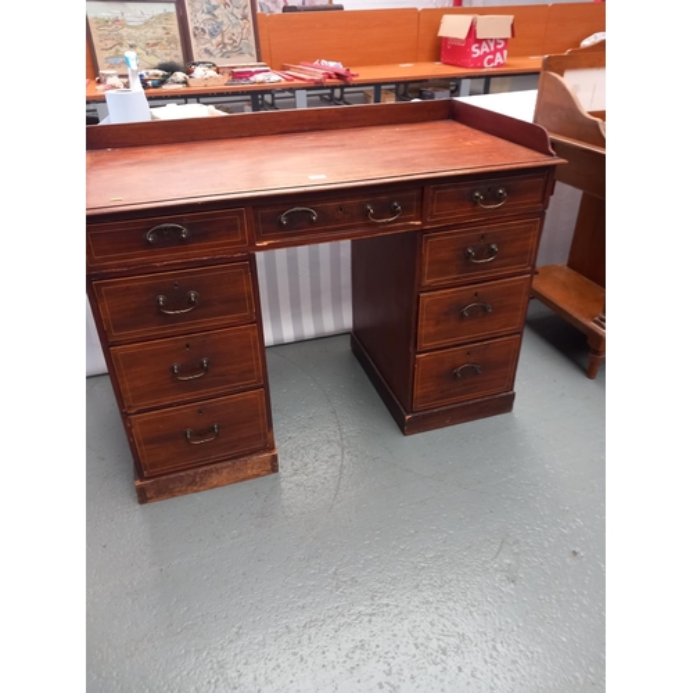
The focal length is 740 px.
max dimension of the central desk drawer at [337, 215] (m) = 0.41
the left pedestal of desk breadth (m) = 0.40
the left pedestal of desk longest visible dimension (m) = 0.71
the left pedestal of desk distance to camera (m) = 1.90
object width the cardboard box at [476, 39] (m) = 0.35
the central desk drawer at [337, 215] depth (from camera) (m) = 1.85
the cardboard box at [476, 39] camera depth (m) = 3.54
